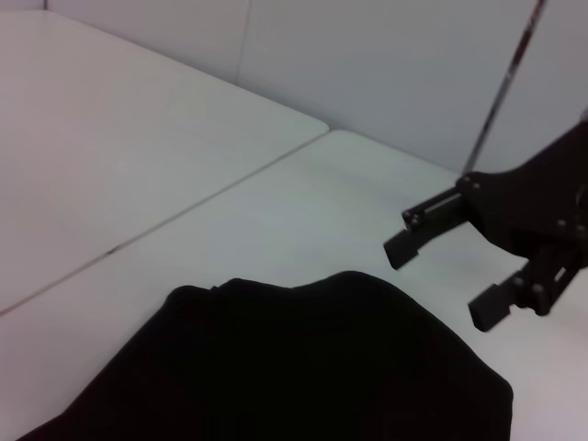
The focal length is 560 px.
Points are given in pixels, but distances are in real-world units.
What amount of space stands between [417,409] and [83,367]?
0.209m

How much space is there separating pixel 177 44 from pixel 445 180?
481mm

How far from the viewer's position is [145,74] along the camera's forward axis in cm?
83.0

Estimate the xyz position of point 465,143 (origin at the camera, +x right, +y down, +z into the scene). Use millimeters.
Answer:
(246, -111, 782)

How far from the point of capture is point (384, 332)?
0.413m

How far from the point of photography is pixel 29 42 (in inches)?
32.58

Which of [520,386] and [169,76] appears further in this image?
[169,76]

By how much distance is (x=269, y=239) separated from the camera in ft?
1.711

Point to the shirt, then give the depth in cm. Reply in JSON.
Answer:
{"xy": [277, 367], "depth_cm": 36.3}

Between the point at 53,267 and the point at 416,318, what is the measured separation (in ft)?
0.905

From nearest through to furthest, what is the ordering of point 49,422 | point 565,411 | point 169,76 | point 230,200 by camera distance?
point 49,422, point 565,411, point 230,200, point 169,76

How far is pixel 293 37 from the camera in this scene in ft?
2.712

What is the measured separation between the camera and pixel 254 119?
2.572ft

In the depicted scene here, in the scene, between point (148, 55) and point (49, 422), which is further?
point (148, 55)

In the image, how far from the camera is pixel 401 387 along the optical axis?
370mm

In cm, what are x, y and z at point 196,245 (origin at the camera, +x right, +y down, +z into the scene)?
(-7.9, 1.9, 48.5)

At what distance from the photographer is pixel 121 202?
1.698 ft

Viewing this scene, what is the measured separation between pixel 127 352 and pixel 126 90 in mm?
506
